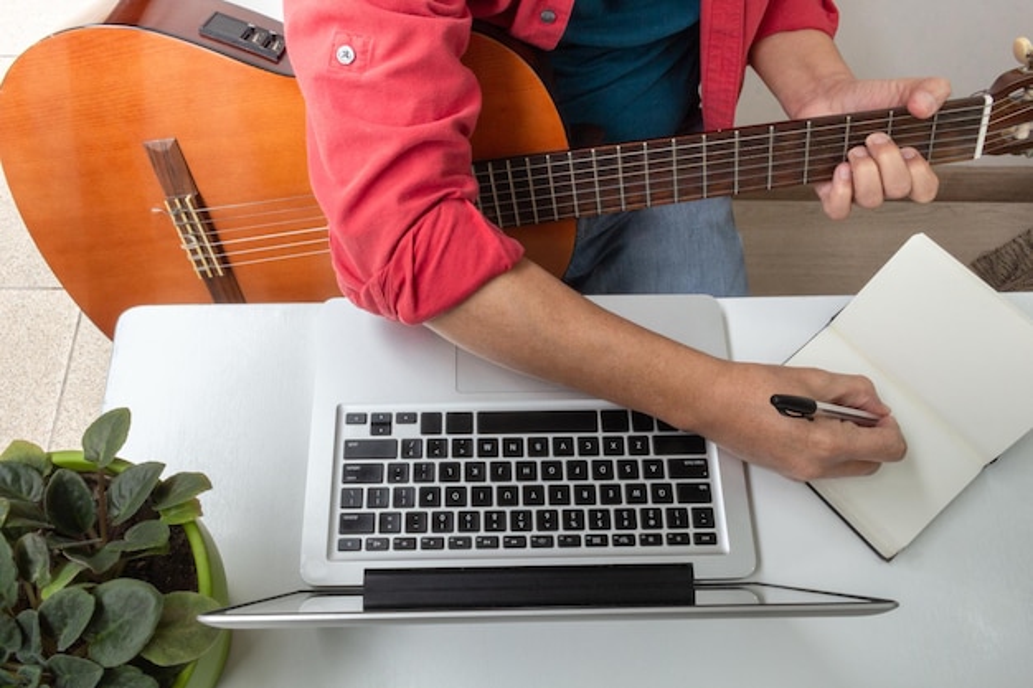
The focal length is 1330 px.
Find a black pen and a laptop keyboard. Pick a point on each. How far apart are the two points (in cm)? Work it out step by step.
Black pen: pixel (820, 409), depth ~ 93.8 cm
Laptop keyboard: pixel (523, 482), depth ~ 93.6 cm
Offset in the image plane ~ 21.6 cm
Depth offset = 93.8 - 93.6 = 0.2 cm
Straight-line distance = sqrt(offset in the image plane**2 + depth offset**2) = sqrt(21.6**2 + 0.2**2) = 21.6 cm
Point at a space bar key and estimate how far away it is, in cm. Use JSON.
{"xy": [537, 421], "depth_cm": 95.7}
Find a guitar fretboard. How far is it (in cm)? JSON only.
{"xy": [712, 165], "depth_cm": 115.7}
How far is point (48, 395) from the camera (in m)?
1.526
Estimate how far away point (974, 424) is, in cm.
95.4
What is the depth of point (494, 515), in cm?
92.5
